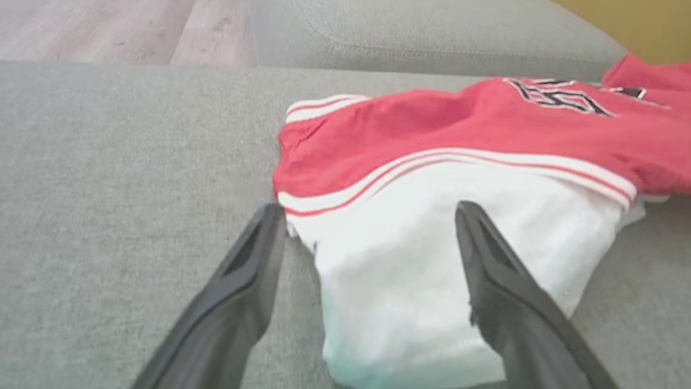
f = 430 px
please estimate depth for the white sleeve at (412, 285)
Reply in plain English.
Roughly 5.6 in.

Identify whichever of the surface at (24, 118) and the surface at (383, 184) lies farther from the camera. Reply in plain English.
The surface at (24, 118) is more distant.

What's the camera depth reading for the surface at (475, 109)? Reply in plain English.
Maybe 9.0 in.

